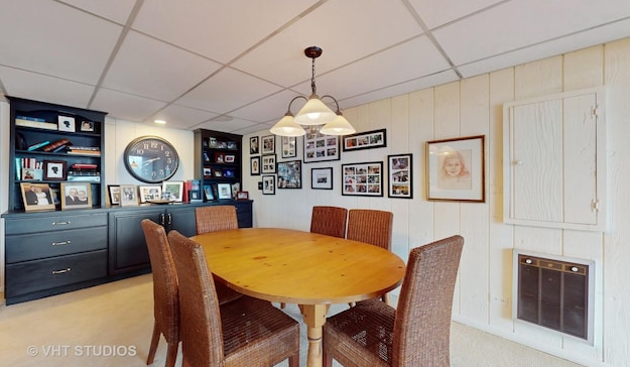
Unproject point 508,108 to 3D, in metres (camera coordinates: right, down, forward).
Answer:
(1.51, -0.59, 1.98)

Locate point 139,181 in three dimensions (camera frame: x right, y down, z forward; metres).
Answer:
(-2.62, -0.02, 3.80)

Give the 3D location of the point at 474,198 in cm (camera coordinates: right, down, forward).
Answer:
(138, 13, 219)

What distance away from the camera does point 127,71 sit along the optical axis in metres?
2.03

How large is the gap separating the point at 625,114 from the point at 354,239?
201cm

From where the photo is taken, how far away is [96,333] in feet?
6.80

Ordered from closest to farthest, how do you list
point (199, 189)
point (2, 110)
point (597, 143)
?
1. point (597, 143)
2. point (2, 110)
3. point (199, 189)

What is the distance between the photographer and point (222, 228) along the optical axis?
2.70 m

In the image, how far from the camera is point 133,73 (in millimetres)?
2070

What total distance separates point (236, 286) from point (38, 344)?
1981 millimetres

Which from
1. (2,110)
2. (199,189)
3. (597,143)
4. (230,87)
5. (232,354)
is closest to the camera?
(232,354)

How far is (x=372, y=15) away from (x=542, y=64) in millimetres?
1449

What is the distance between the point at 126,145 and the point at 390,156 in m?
3.67

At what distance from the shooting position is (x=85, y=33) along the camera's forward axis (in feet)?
5.03

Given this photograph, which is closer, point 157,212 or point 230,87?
point 230,87

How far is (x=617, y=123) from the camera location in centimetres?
163

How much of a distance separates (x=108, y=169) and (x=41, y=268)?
139 cm

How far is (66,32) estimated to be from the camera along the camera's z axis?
1.52 metres

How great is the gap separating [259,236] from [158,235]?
1.00 metres

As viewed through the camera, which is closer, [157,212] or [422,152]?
[422,152]

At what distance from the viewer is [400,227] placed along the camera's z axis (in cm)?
264

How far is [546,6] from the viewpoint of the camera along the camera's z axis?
1317mm

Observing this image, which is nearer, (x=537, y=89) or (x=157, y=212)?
(x=537, y=89)
